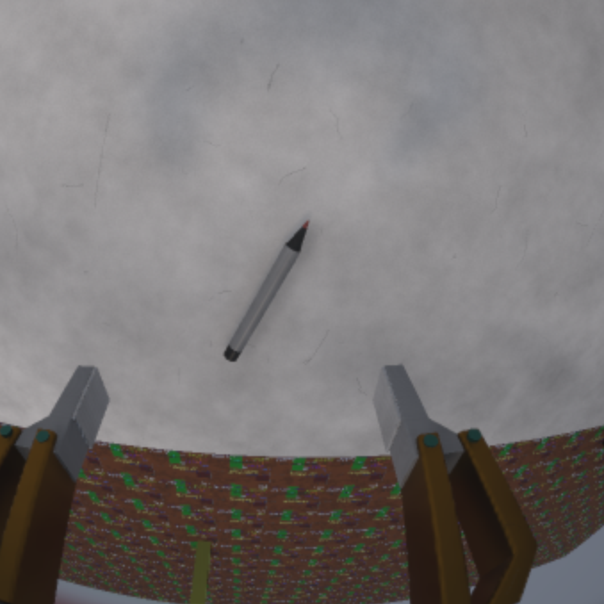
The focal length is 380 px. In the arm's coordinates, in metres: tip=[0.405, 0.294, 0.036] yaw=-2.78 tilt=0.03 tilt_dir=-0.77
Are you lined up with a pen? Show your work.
Pen: at (266, 294)
Where the gripper would land: (248, 263)
Gap right in the image ≈ 0.010 m
Gap up in the image ≈ -0.016 m
Image right, in the arm's axes = (cos(yaw), sin(yaw)) = (cos(-2.78), sin(-2.78)) = (-0.935, -0.354)
Image up, in the arm's axes = (-sin(yaw), cos(yaw)) = (0.354, -0.935)
Move = gap right × image right + gap up × image up = 0.010 × (-0.935, -0.354) + (-0.016) × (0.354, -0.935) = (-0.015, 0.011) m
Goal = tip + move = (0.405, 0.294) + (-0.015, 0.011) = (0.390, 0.305) m
Distance to move = √((-0.015)² + 0.011²) = 0.019 m
Lined up (within 0.02 m)? 0.019 < 0.02, so yes
